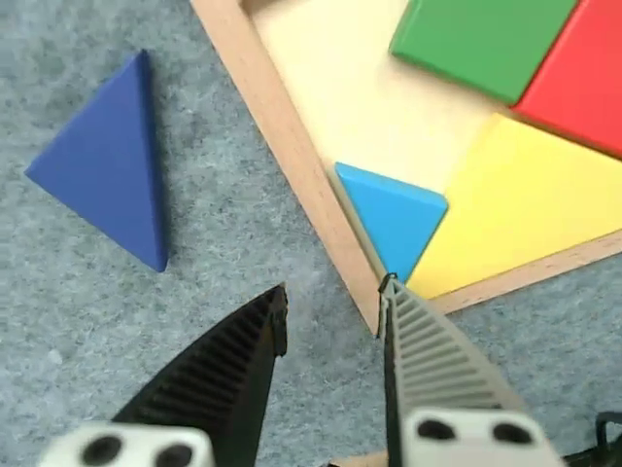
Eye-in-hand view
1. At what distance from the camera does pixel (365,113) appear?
0.121 m
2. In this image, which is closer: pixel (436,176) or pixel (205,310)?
pixel (436,176)
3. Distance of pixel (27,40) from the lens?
0.112 m
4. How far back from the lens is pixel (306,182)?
0.123 m
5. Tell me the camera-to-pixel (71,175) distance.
0.121 m
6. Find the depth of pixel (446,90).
0.118 m
